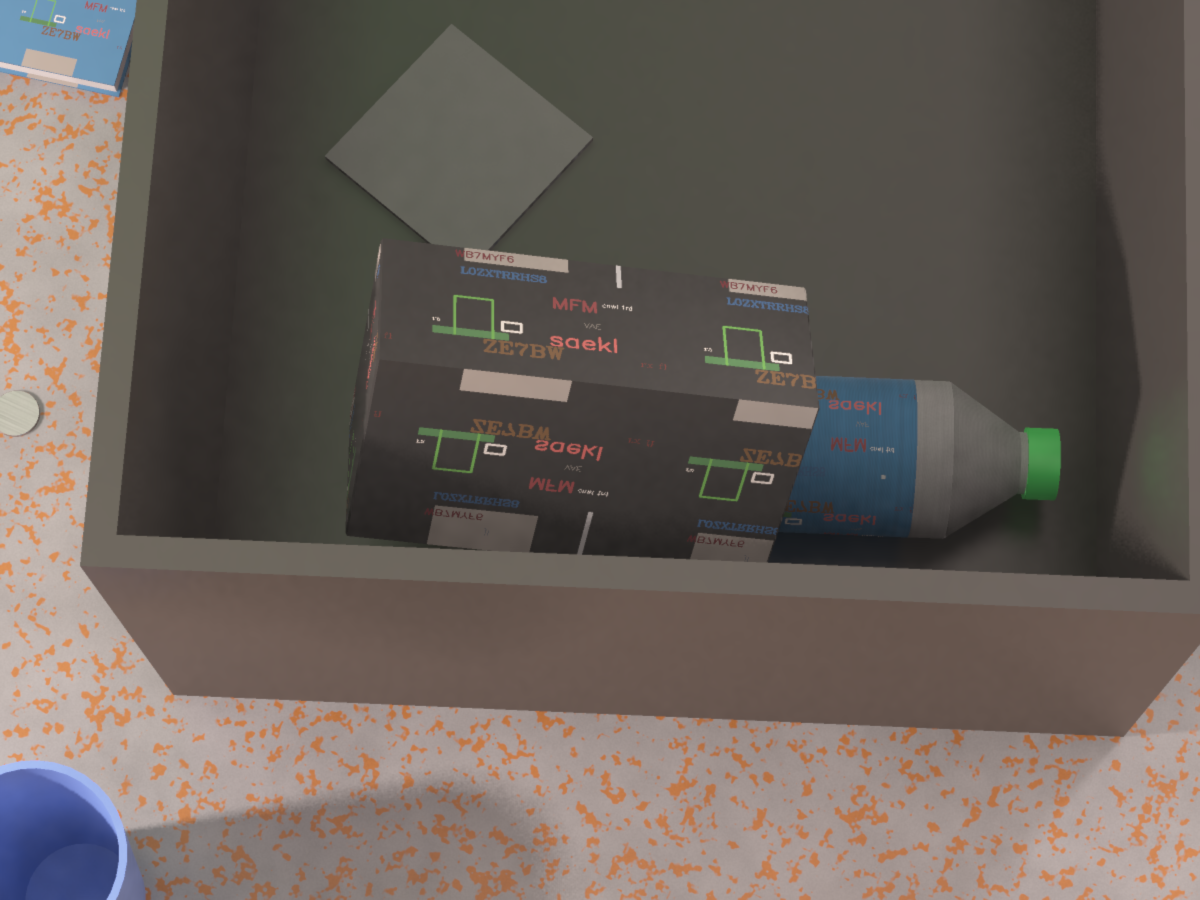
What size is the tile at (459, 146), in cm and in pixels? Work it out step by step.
Actual span ≈ 8.4 cm
Endpoints: (395, 216), (521, 81)
Span in pixels = √((521 - 395)² + (216 - 81)²) = 185 px
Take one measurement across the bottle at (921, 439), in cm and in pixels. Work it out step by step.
Actual span ≈ 6.5 cm
Endpoints: (917, 537), (924, 380)
Span in pixels = √((924 - 917)² + (537 - 380)²) = 157 px
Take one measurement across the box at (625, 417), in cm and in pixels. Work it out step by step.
Actual span ≈ 17.3 cm
Endpoints: (355, 385), (808, 439)
Span in pixels = √((808 - 355)² + (439 - 385)²) = 456 px
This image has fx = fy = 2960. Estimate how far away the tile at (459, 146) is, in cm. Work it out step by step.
Distance from the camera = focal length · actual span / span in pixels = 2960 · 8.4 / 185 = 134.4 cm
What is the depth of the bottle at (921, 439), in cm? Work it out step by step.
Distance from the camera = focal length · actual span / span in pixels = 2960 · 6.5 / 157 = 122.5 cm
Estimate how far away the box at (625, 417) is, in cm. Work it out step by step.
Distance from the camera = focal length · actual span / span in pixels = 2960 · 17.3 / 456 = 112.3 cm
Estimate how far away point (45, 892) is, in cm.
122.0
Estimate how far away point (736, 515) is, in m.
1.133
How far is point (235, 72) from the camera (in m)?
1.270
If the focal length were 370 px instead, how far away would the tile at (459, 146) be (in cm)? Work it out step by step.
Distance from the camera = focal length · actual span / span in pixels = 370 · 8.4 / 185 = 16.8 cm
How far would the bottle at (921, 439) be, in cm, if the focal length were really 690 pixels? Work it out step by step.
Distance from the camera = focal length · actual span / span in pixels = 690 · 6.5 / 157 = 28.6 cm
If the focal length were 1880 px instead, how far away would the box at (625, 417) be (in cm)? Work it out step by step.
Distance from the camera = focal length · actual span / span in pixels = 1880 · 17.3 / 456 = 71.3 cm
